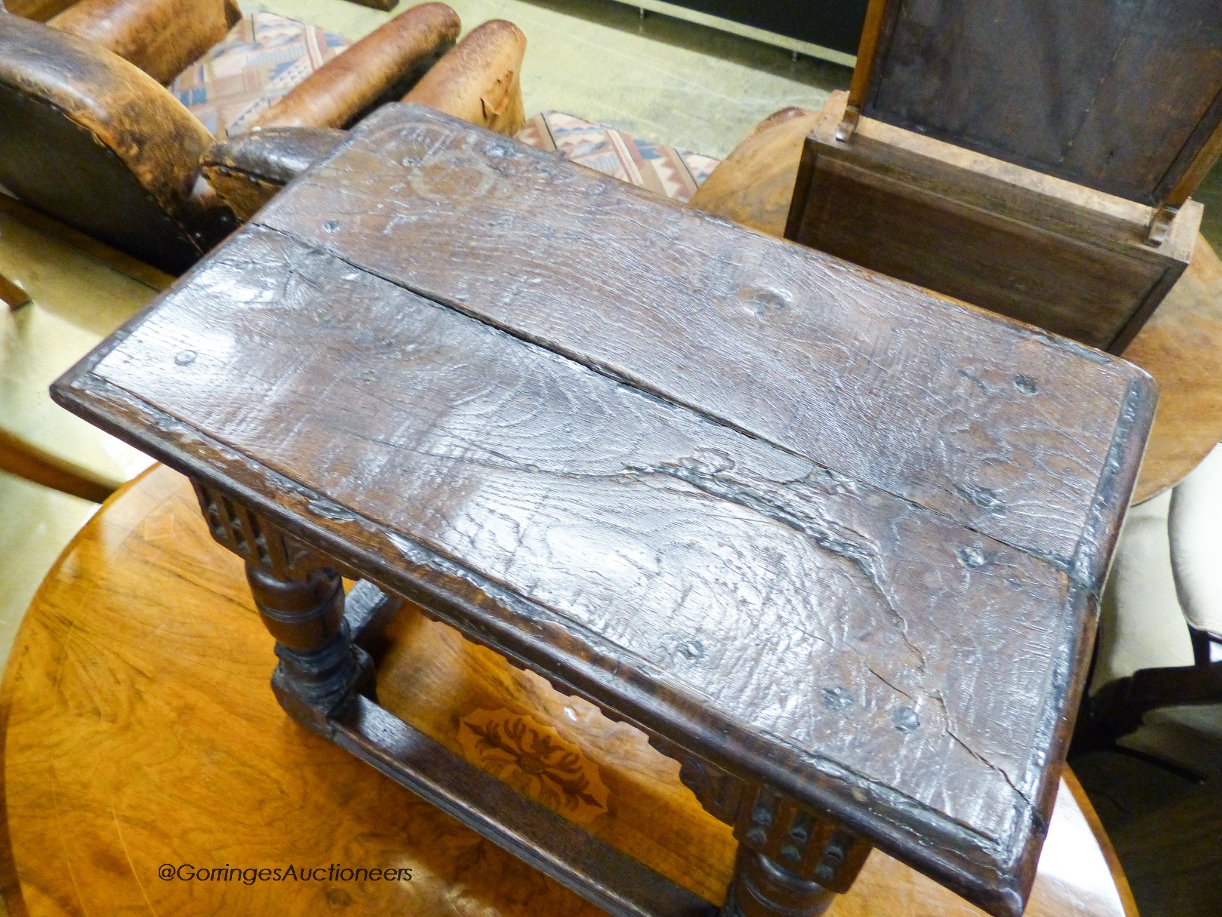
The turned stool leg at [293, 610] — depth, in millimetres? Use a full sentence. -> Measured from the camera, the turned stool leg at [293, 610] is 1053 mm away.
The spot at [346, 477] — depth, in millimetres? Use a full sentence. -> Measured from the camera, the spot at [346, 477] is 867 mm away.
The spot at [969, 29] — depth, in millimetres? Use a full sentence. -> Measured from the camera, the spot at [969, 29] is 1261 mm away.
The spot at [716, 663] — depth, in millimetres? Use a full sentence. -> Measured from the camera, the spot at [716, 663] is 806 mm away.
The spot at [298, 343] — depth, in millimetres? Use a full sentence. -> Measured from the camera, the spot at [298, 343] is 925 mm away.
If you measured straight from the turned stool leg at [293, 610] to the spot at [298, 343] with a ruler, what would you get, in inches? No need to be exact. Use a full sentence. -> The straight-line distance between the turned stool leg at [293, 610] and the spot at [298, 343] is 11 in.
